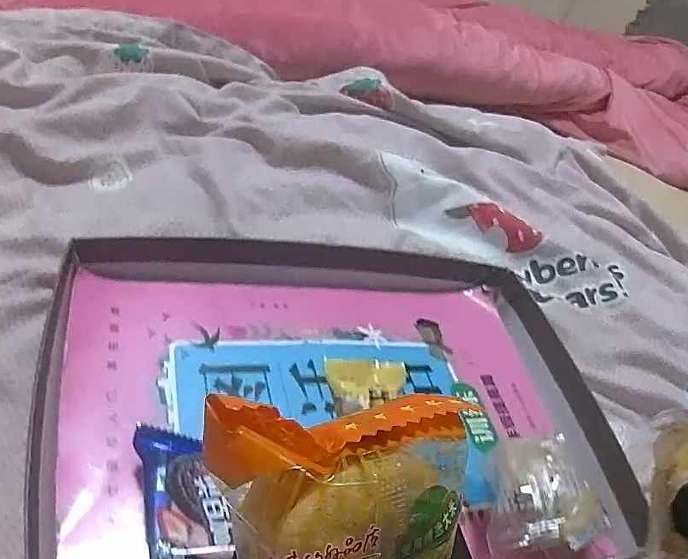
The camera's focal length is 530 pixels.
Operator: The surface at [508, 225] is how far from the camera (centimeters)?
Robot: about 44 centimeters
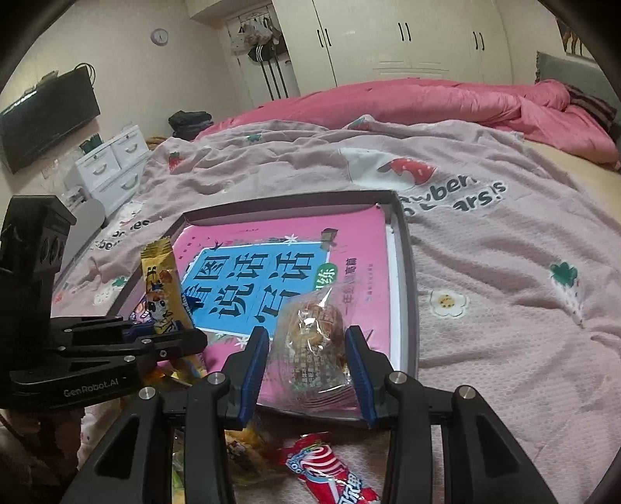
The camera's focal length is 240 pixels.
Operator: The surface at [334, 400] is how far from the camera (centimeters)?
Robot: about 11 centimeters
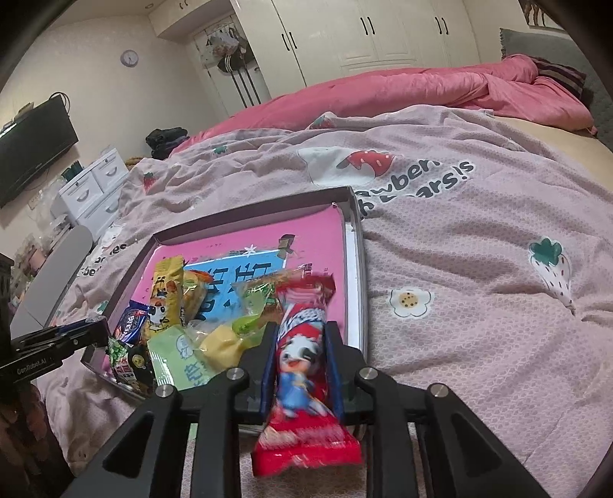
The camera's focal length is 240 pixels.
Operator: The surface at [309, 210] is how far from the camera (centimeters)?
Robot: about 26 centimeters
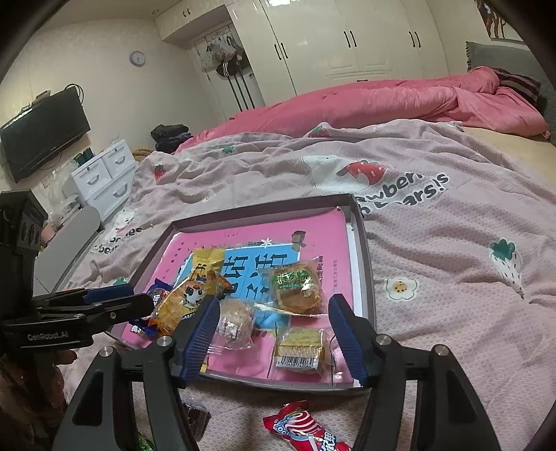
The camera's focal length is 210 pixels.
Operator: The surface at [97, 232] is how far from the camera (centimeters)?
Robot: about 101 centimeters
